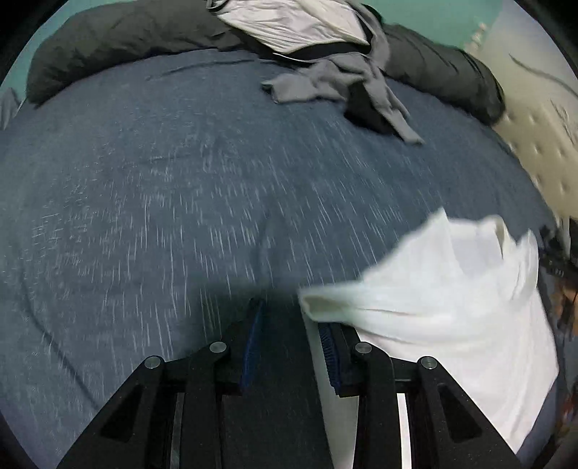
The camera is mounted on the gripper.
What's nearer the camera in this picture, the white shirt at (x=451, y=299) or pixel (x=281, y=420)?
Pixel (x=281, y=420).

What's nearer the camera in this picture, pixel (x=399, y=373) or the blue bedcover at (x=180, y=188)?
Pixel (x=399, y=373).

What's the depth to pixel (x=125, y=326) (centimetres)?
10.2 centimetres.

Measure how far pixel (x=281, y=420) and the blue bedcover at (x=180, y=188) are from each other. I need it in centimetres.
17.3 centimetres.

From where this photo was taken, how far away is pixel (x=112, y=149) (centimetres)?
16.0 centimetres.

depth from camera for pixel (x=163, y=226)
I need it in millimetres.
138 millimetres.

